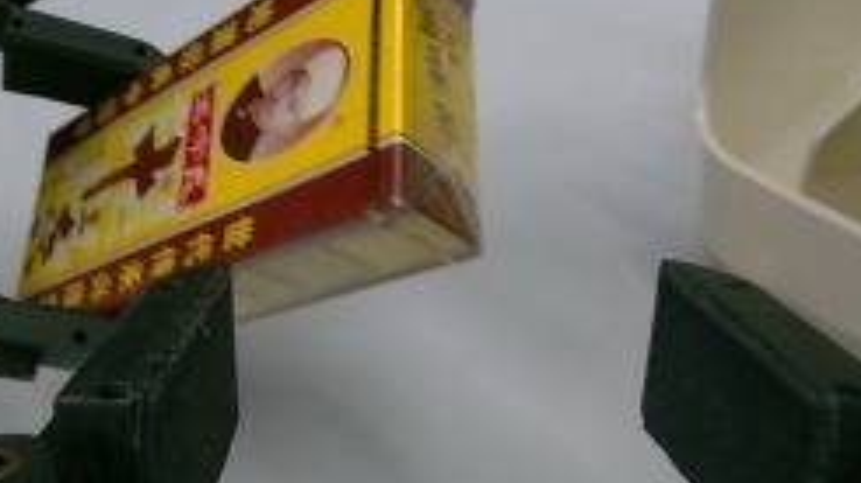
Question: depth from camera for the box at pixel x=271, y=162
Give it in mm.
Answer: 133 mm

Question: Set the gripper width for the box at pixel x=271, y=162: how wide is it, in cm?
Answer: 9.3 cm

